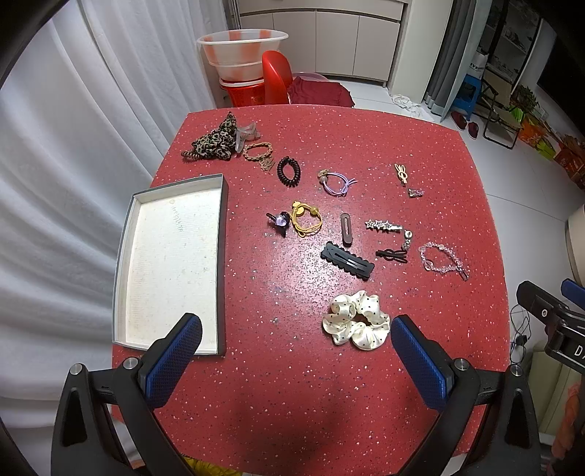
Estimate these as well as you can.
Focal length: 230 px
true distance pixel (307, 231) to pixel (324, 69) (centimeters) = 167.3
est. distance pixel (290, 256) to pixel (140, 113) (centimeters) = 65.8
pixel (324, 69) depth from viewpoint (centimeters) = 131.7
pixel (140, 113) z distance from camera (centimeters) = 48.5
